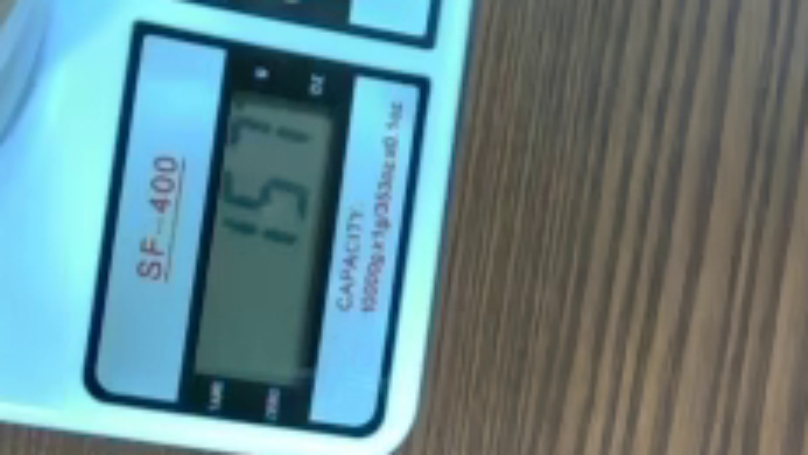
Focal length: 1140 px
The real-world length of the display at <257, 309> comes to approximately 5.0 cm.
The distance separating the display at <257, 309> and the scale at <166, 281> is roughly 1.7 cm.
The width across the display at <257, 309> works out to 1.9 cm.
